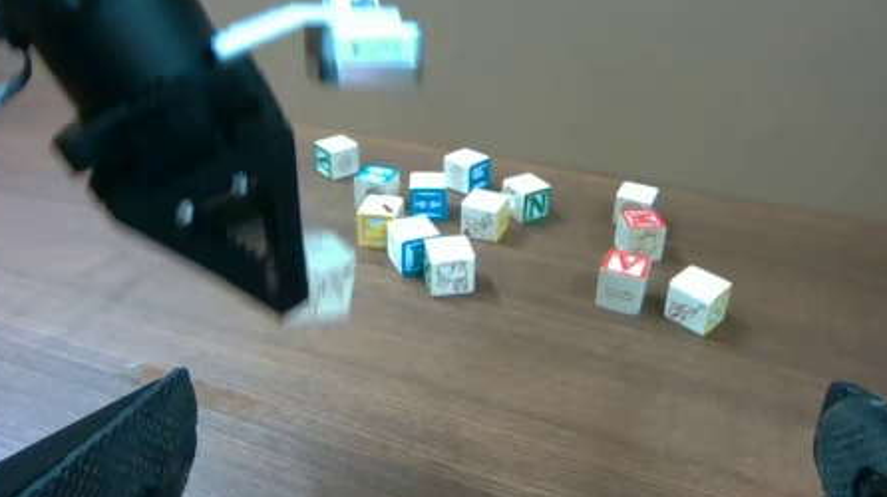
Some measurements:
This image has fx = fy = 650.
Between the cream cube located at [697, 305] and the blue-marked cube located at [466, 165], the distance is 241 millimeters.
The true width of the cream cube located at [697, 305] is 40 millimeters.
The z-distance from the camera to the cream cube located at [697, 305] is 415 millimeters.
